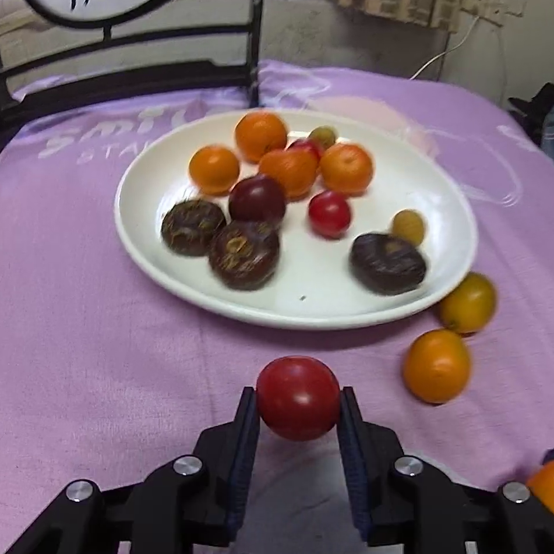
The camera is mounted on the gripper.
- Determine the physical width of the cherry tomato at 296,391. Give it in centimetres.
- I'd say 2.7 centimetres.
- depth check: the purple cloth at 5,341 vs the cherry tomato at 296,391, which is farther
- The purple cloth, it's more distant.
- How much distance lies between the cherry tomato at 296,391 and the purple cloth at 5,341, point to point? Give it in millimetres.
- I get 193 millimetres.
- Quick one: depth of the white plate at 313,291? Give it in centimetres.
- I'd say 21.0 centimetres.
